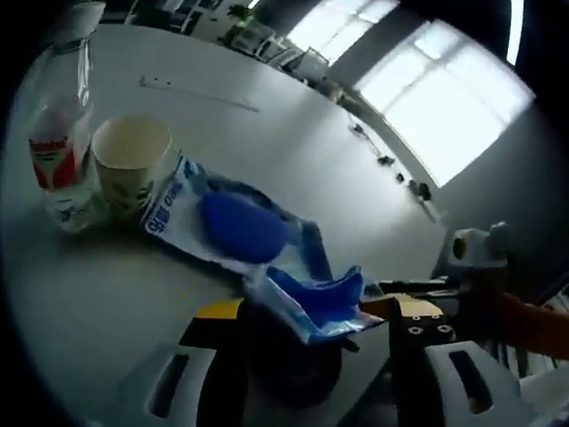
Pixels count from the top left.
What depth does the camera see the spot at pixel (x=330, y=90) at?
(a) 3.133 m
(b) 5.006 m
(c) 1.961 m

c

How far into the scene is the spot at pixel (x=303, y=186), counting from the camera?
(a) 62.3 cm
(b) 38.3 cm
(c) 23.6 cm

b

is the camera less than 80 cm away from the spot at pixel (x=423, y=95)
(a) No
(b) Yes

a

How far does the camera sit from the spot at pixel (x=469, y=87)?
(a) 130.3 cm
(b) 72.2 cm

a

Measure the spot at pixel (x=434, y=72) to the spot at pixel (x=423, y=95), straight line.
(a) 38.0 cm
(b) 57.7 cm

a

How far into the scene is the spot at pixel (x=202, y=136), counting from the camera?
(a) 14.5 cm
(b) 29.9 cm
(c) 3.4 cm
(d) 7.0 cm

b

